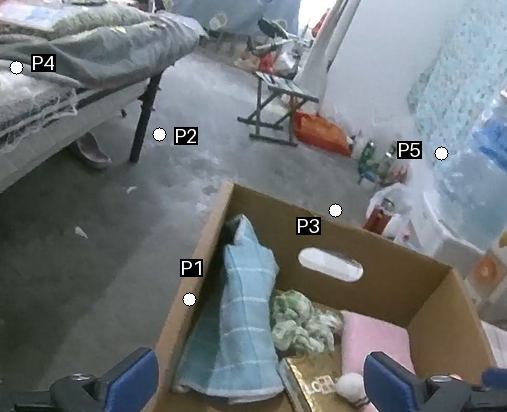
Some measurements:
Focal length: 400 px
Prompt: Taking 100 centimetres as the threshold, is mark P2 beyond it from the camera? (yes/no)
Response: yes

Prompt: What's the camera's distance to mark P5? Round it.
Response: 170 centimetres

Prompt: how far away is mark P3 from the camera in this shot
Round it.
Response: 168 centimetres

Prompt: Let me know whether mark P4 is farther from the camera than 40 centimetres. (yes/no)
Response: yes

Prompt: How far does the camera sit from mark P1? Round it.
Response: 25 centimetres

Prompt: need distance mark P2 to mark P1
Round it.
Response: 153 centimetres

